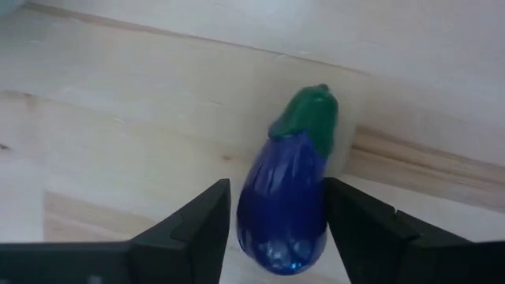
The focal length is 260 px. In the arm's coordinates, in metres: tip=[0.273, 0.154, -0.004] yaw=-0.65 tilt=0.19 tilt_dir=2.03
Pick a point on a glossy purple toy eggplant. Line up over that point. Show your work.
Glossy purple toy eggplant: at (281, 218)
Going straight down, the gripper lands at: (278, 187)
Offset right in the image: about 0.002 m
Offset up in the image: about -0.005 m
Image right, in the arm's axes = (cos(yaw), sin(yaw)) = (cos(-0.65), sin(-0.65)) = (0.796, -0.605)
Image up, in the arm's axes = (-sin(yaw), cos(yaw)) = (0.605, 0.796)
Move = offset right * image right + offset up * image up = 0.002 * (0.796, -0.605) + (-0.005) * (0.605, 0.796) = (-0.001, -0.005) m
Target = tip + move = (0.273, 0.154) + (-0.001, -0.005) = (0.272, 0.149) m
Distance to move = sqrt((-0.001)^2 + (-0.005)^2) = 0.005 m
Lined up before moving (within 0.02 m)? 0.005 < 0.02, so yes
